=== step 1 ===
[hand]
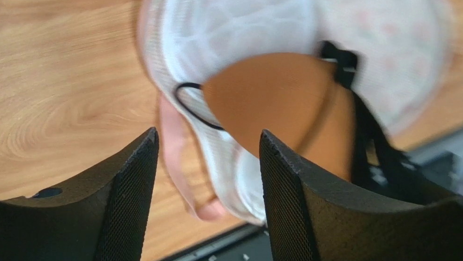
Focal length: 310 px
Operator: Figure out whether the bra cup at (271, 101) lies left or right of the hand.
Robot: right
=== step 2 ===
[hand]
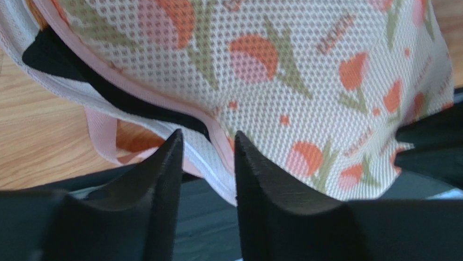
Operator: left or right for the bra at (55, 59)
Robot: left
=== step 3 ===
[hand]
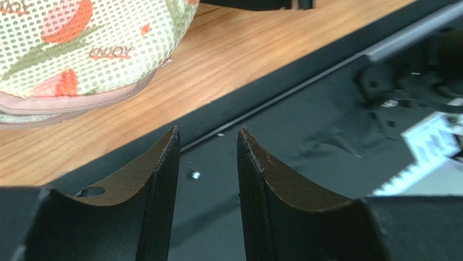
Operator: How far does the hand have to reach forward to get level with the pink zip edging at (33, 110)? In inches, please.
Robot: 0.4
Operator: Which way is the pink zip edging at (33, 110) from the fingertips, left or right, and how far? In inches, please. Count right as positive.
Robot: -3.4
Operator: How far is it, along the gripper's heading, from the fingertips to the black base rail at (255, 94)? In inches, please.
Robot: 3.6
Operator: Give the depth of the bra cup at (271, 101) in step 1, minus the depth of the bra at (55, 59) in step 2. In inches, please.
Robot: 5.1
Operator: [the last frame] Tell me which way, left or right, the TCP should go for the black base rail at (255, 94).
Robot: right
